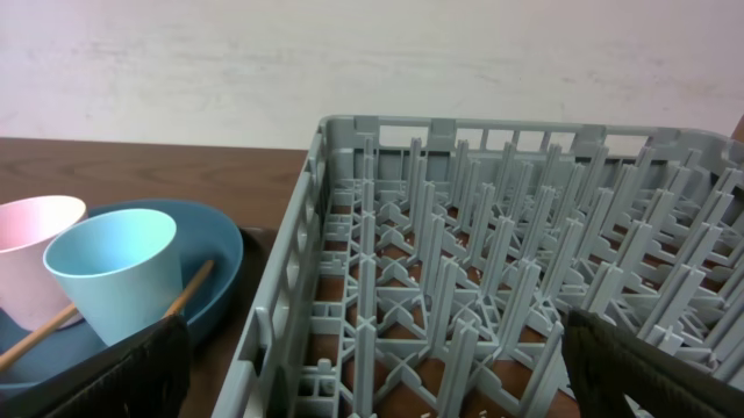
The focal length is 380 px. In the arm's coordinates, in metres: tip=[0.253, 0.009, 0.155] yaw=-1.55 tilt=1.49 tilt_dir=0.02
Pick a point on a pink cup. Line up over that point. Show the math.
Pink cup: pixel (37, 216)
Going straight down, the gripper lands: below the image
Offset right in the image ≈ -0.258 m
Offset up in the image ≈ 0.185 m
Image right, in the arm's axes = (cos(yaw), sin(yaw)) = (cos(-1.55), sin(-1.55)) = (0.021, -1.000)
Image up, in the arm's axes = (-sin(yaw), cos(yaw)) = (1.000, 0.021)
Move = offset right × image right + offset up × image up = -0.258 × (0.021, -1.000) + 0.185 × (1.000, 0.021) = (0.180, 0.262) m
Target = tip + move = (0.253, 0.009) + (0.180, 0.262) = (0.433, 0.271) m
Length of the move = √(0.180² + 0.262²) = 0.318 m
Already lined up (within 0.02 m)? 0.318 ≥ 0.02, so no
